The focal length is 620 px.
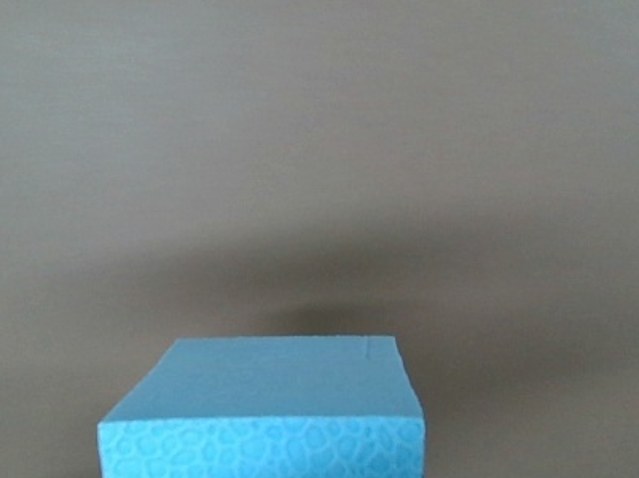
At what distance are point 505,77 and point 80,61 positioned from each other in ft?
0.60

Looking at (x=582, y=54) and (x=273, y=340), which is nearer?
(x=273, y=340)

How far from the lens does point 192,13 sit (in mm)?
256

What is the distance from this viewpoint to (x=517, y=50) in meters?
0.28

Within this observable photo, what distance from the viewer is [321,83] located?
26.9 cm

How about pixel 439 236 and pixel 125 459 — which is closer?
pixel 125 459

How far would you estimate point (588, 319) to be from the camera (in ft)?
0.99

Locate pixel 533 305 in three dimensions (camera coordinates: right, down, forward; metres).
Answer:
(0.103, 0.032, 0.297)

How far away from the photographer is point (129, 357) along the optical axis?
27.2cm

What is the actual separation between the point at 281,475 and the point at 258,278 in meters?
0.16

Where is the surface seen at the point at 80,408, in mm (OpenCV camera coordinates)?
(-106, 75, 272)

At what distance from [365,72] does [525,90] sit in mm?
74

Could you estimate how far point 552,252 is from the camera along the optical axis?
294mm

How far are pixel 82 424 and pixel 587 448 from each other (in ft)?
0.80

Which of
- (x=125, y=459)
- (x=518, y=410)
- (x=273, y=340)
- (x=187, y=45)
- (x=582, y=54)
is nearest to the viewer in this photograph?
(x=125, y=459)

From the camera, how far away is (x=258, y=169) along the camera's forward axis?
0.27m

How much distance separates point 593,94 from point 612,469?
7.37 inches

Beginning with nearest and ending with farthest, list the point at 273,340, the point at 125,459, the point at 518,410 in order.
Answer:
the point at 125,459, the point at 273,340, the point at 518,410

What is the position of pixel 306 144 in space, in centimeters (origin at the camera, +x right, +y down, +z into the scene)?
(-0.6, -4.2, 27.2)

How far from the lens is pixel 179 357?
0.15m

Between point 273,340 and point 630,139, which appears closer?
point 273,340

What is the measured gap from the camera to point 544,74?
0.28 meters

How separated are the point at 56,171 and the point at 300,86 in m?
0.11
